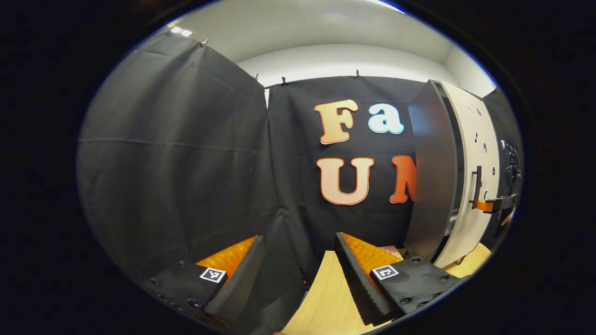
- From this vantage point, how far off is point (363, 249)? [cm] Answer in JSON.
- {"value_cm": 10.2}
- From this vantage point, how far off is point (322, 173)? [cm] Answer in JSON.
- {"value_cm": 87.1}
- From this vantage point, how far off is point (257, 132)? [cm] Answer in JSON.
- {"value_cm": 84.4}
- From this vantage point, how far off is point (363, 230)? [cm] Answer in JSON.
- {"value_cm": 77.1}
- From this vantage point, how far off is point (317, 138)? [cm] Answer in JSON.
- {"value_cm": 89.5}
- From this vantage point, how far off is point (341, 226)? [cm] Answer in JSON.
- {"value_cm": 82.8}
